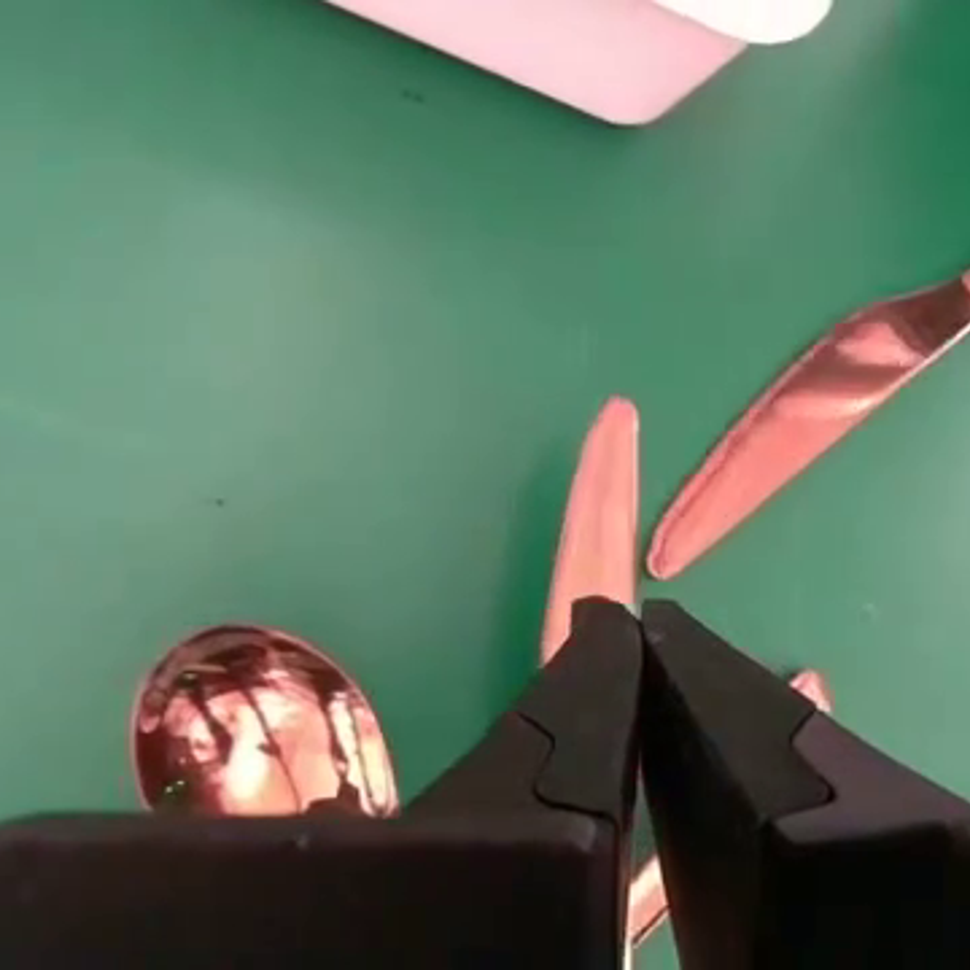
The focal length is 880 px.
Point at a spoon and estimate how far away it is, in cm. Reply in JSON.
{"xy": [260, 742], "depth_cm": 11.9}
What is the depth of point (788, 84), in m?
0.212
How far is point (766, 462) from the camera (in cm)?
18.8
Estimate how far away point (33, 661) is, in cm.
13.3
